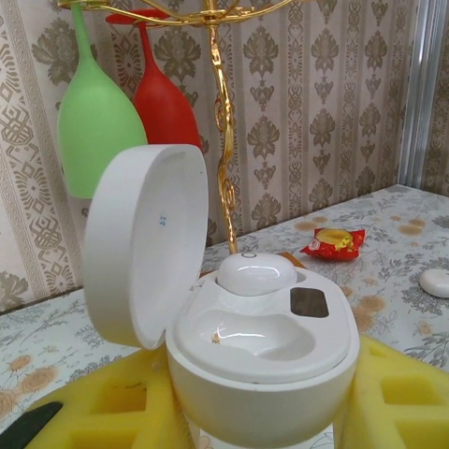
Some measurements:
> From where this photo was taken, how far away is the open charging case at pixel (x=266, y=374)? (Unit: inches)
2.3 inches
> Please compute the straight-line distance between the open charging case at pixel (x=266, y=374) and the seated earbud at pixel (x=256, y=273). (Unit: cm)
3.3 centimeters
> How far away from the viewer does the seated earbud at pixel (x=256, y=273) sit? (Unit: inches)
3.5 inches
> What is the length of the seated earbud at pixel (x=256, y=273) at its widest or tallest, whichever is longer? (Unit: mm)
20 millimeters
